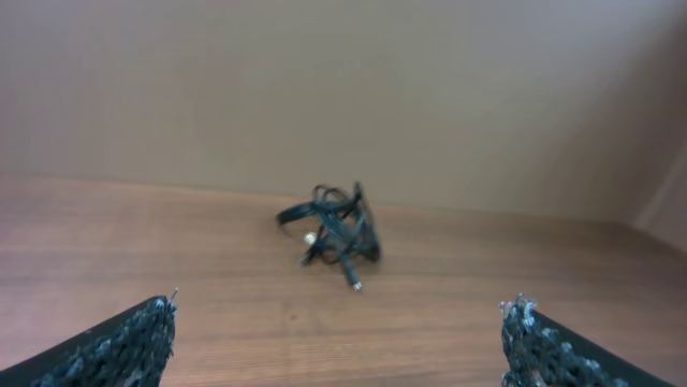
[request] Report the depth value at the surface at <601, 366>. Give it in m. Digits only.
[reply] 0.062
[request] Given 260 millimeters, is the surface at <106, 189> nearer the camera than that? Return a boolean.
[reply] False
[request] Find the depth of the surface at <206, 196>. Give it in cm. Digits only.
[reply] 58.4
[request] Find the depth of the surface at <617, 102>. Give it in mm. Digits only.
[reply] 751
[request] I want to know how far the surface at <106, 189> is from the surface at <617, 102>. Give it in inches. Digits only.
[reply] 39.6
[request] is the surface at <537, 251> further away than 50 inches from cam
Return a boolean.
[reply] False
